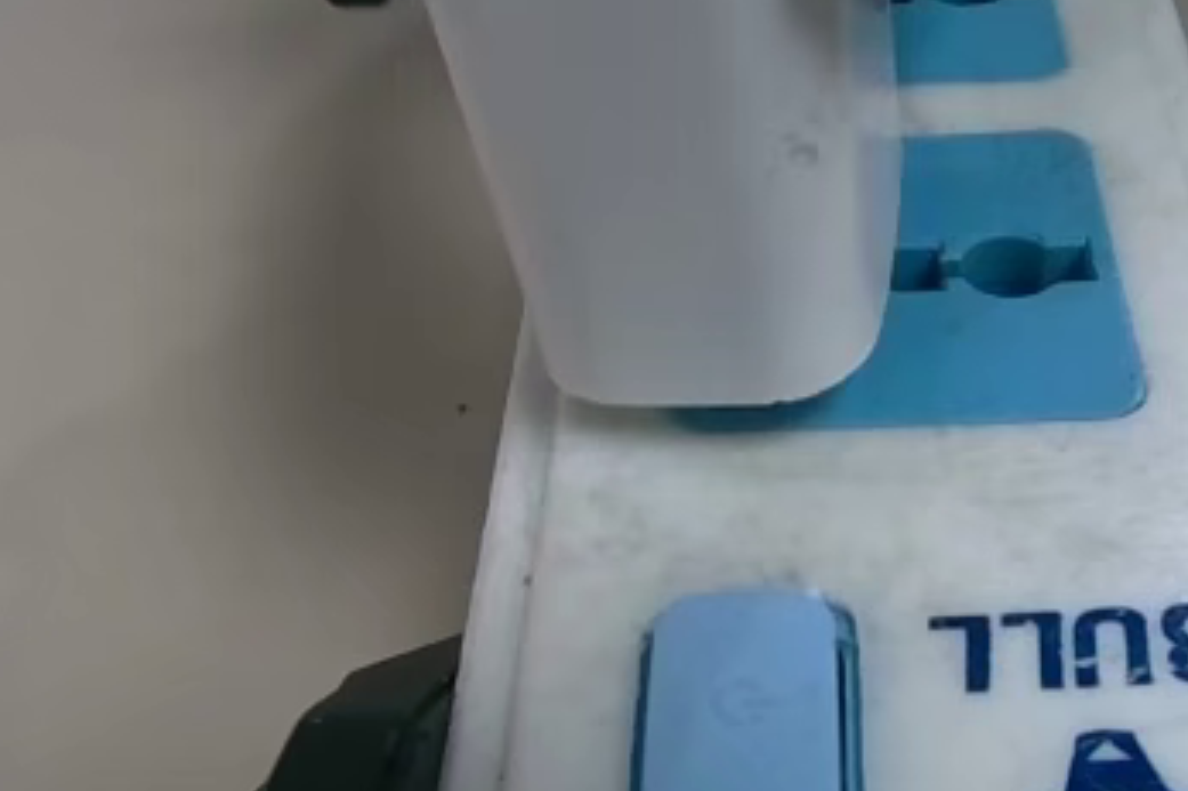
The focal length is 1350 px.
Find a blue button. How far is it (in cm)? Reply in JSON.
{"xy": [741, 751], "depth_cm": 7.3}
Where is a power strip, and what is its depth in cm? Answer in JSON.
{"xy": [936, 696], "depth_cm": 7.8}
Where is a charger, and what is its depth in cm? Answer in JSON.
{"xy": [645, 83], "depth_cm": 6.8}
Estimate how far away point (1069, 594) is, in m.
0.081
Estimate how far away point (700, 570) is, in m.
0.084
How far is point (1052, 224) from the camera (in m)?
0.100
